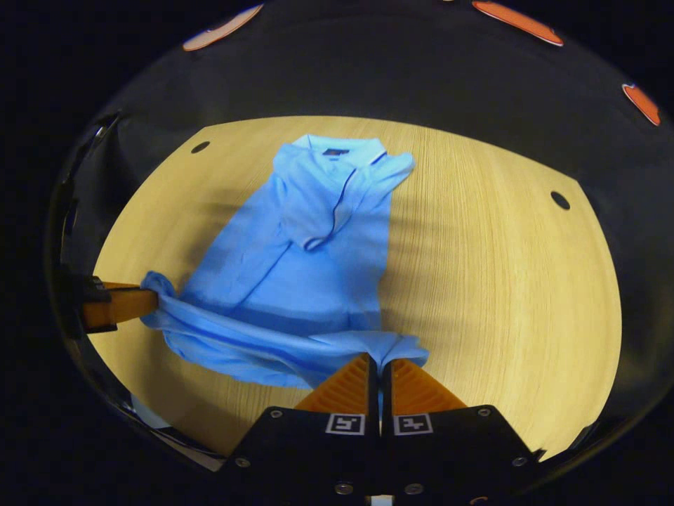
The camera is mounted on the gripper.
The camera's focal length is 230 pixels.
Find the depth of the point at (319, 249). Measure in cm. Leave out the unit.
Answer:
24.6
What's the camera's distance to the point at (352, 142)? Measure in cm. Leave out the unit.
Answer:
35.7
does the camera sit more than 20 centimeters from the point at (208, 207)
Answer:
yes
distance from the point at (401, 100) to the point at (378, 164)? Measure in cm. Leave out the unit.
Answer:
22.4
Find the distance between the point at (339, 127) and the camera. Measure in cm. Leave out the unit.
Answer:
41.0
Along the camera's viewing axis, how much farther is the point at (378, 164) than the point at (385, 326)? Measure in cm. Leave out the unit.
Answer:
10.3
